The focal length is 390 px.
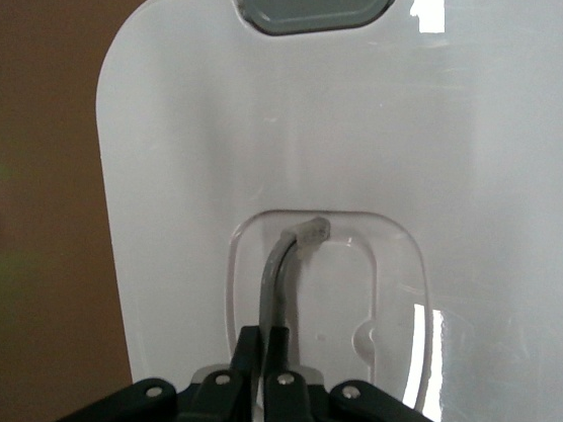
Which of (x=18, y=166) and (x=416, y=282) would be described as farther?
(x=18, y=166)

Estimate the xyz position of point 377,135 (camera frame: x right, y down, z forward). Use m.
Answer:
(0.052, -0.041, 0.213)

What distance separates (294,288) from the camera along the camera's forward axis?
9.12 inches

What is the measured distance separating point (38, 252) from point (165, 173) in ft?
1.065

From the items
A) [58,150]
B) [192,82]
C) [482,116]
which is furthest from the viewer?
[58,150]

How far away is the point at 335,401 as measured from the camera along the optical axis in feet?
0.350

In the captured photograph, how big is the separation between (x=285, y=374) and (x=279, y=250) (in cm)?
6.9

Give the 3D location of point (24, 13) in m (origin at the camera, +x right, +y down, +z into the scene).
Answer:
(-0.275, -0.212, 0.428)

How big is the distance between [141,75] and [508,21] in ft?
0.701

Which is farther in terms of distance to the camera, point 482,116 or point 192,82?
point 192,82

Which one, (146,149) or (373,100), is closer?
(373,100)

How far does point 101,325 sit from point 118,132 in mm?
254

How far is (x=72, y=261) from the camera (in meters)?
0.448

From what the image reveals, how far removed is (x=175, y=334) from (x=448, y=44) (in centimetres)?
24.8

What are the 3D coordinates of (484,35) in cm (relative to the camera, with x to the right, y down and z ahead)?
(9.9, -8.5, 18.9)

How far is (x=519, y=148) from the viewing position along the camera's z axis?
7.37 inches

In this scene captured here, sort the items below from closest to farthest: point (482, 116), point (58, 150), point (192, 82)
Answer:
point (482, 116) < point (192, 82) < point (58, 150)

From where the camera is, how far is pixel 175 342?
28.0 cm

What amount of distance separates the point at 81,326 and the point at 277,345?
1.352 feet

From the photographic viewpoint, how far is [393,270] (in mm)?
217

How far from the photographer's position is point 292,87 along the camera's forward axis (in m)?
0.221

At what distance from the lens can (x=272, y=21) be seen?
21.6 cm

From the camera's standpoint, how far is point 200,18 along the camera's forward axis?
0.767 ft
